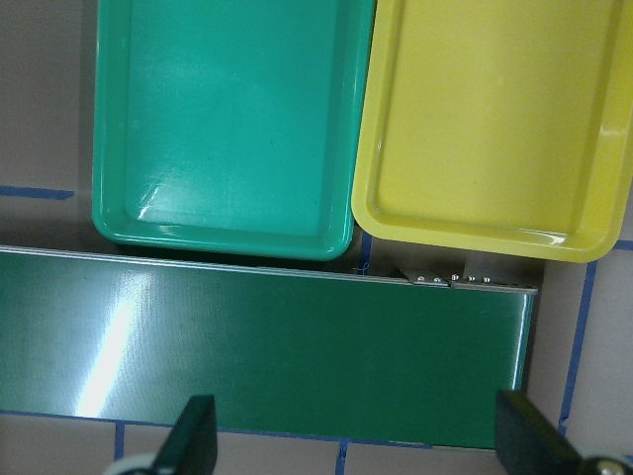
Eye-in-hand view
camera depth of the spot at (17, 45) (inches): 17.6
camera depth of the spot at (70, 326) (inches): 16.3
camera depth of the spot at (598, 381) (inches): 19.5
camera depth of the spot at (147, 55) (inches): 17.6
